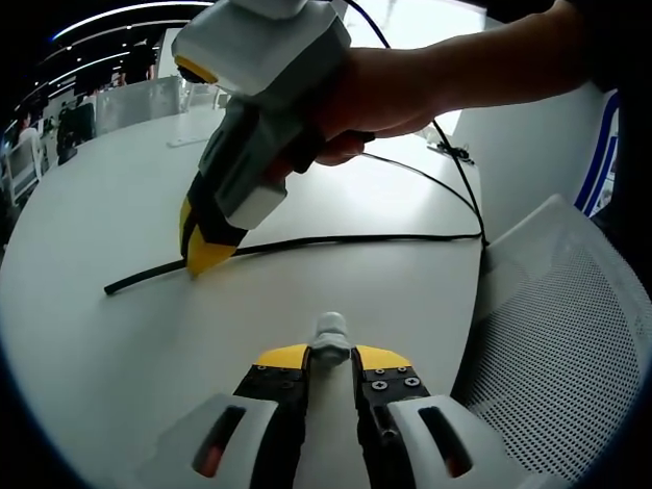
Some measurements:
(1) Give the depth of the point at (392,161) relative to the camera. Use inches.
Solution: about 21.7 in
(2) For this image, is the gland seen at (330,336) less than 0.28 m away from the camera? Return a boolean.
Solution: true
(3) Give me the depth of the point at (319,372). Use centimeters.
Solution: about 12.0 cm
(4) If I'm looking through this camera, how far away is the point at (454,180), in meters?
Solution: about 0.622 m
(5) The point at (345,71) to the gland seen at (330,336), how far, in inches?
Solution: about 5.5 in
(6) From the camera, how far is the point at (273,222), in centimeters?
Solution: about 22.7 cm
